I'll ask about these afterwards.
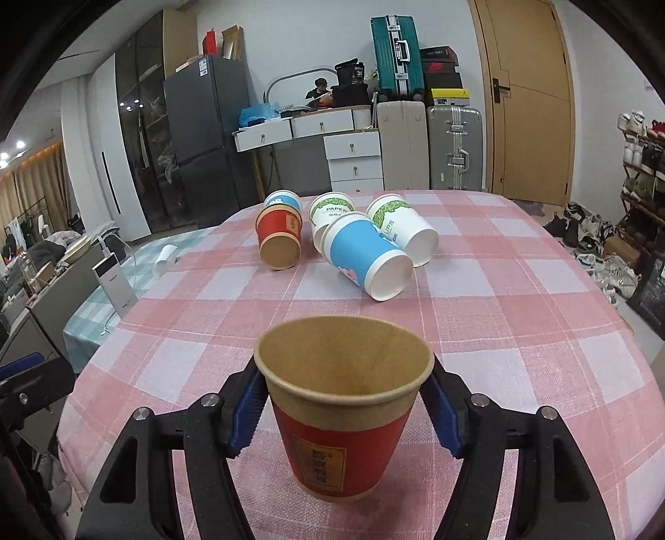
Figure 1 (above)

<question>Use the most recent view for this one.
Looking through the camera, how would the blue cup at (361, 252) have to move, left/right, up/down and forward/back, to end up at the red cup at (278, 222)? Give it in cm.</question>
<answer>10.4 centimeters to the left, 5.5 centimeters up and 9.1 centimeters forward.</answer>
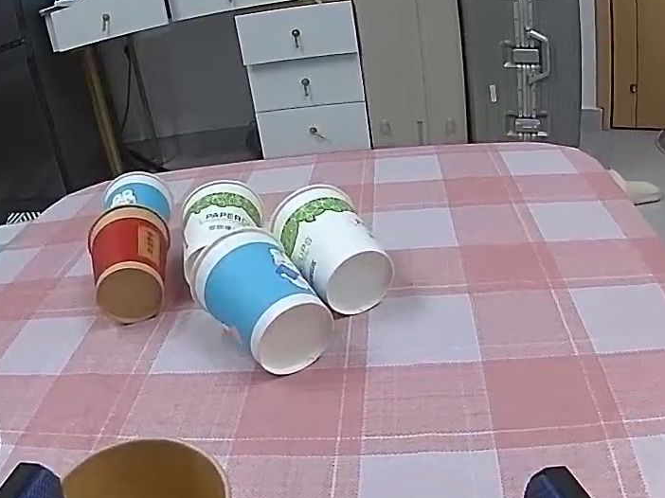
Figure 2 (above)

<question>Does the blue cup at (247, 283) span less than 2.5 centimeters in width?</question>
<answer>No.</answer>
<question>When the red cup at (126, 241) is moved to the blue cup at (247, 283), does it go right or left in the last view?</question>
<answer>Right.</answer>
